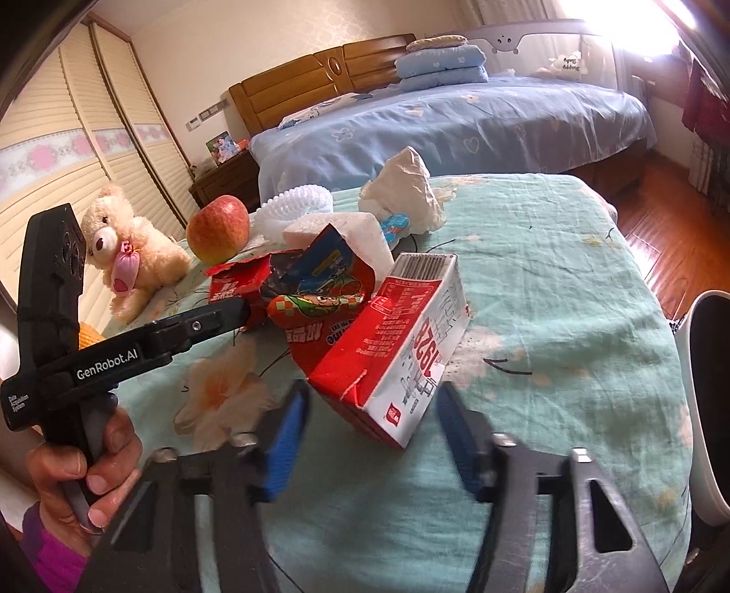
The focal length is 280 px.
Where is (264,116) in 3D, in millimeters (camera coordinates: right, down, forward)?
(-855, -1584, 1728)

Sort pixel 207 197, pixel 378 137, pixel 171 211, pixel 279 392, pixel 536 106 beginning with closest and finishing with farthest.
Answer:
pixel 279 392 → pixel 378 137 → pixel 536 106 → pixel 171 211 → pixel 207 197

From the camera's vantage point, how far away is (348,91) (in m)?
1.847

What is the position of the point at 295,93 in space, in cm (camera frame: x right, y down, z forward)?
(-61.5, -179.3, 170.8)

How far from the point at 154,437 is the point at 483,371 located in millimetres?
255

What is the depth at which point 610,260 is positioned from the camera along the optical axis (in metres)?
0.143

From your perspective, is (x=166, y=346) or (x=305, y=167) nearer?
(x=166, y=346)

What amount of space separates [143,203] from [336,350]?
5.050 ft

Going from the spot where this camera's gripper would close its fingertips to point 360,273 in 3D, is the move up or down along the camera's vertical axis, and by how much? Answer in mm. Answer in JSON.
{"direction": "up", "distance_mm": 58}

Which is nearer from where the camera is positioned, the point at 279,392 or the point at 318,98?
the point at 279,392

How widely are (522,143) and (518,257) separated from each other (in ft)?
1.679

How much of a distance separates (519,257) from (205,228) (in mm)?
329

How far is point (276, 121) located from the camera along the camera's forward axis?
178.6 cm

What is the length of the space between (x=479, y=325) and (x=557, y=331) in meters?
0.046

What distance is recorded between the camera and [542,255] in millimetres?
169

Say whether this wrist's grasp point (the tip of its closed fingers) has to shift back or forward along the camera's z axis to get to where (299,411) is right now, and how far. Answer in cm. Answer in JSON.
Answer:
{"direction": "back", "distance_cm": 2.8}

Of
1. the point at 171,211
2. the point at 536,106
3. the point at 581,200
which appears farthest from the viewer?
the point at 171,211

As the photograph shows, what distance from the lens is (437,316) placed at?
0.403ft

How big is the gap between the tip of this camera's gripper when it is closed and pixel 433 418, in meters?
0.032

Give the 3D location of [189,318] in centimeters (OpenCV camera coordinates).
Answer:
(-9.3, 0.2, 12.3)

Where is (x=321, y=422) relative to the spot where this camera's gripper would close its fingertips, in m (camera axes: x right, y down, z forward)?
(-0.028, 0.022, 0.014)

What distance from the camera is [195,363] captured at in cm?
21.4

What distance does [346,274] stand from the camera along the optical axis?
0.149 meters

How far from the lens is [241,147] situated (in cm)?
176.4

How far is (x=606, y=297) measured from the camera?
0.129 metres

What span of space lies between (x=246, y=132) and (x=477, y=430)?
2545 millimetres

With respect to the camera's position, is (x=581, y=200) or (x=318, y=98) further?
(x=318, y=98)
